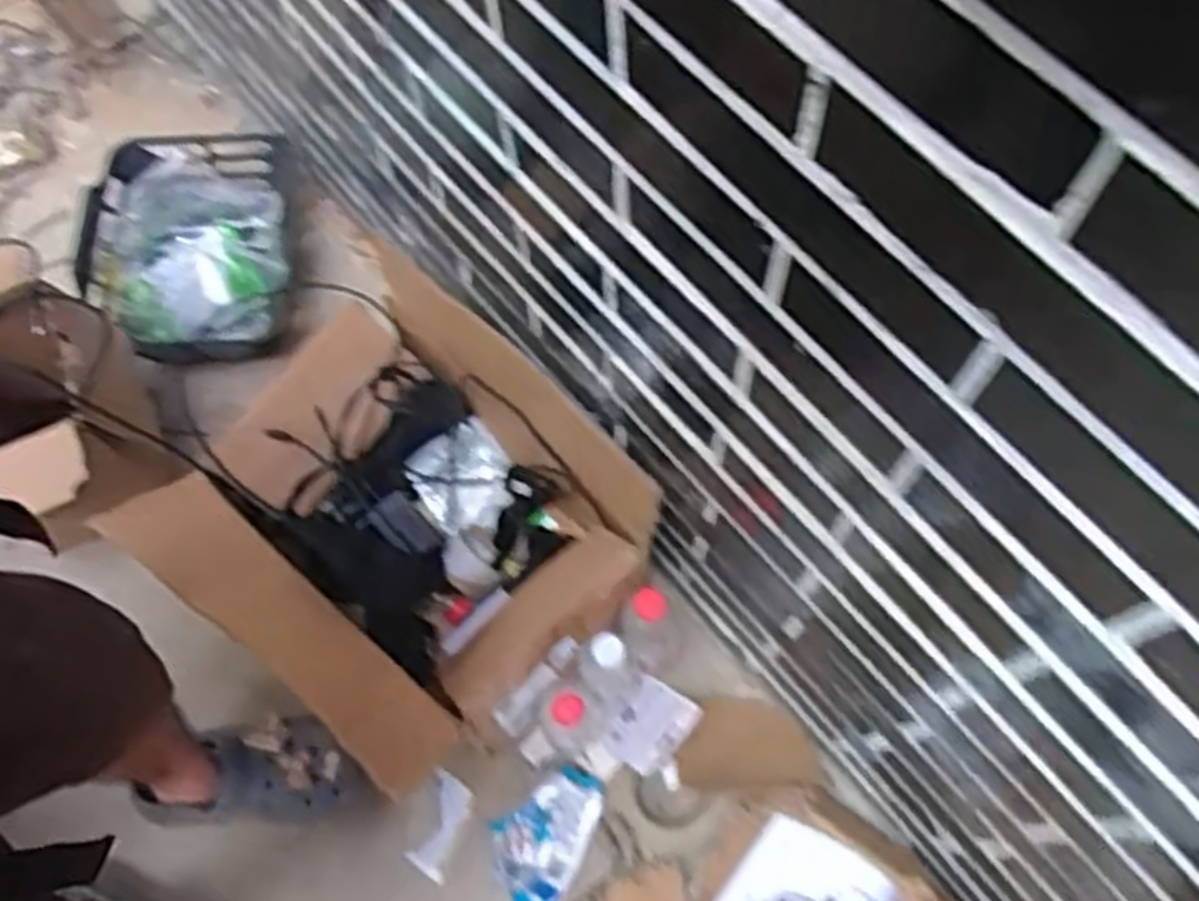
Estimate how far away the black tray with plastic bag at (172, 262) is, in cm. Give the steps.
Endpoints: (185, 136), (185, 363)
Real size ≈ 28.6 cm
Size in the image = 363 − 136 = 227 px
Focal length ≈ 1060 px
Depth = focal length × real size ÷ size in the image = 1060 × 28.6 ÷ 227 = 133.6 cm
